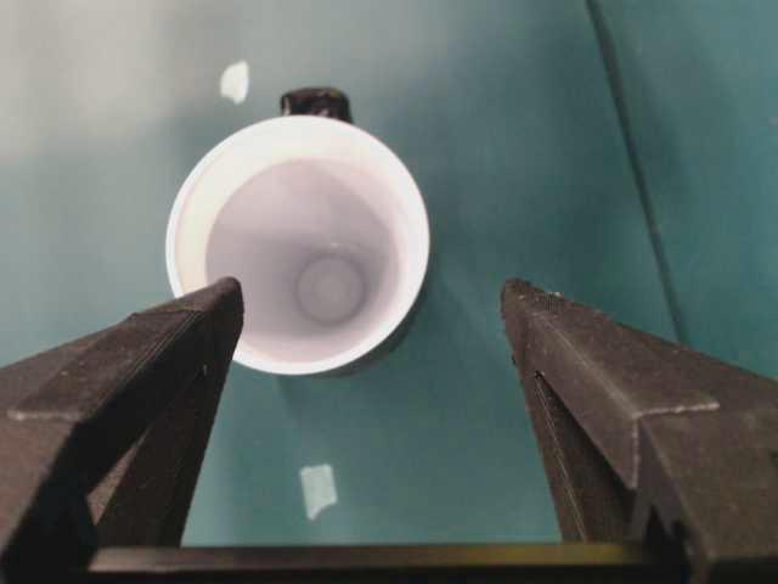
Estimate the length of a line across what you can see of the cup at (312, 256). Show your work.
True span ≈ 8.1 cm
Opposite edges: (216, 146), (385, 340)
Span in the image = sqrt((385 - 216)^2 + (340 - 146)^2) = 257 px
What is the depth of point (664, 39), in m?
0.337
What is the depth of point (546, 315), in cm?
12.3
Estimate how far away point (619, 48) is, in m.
0.338
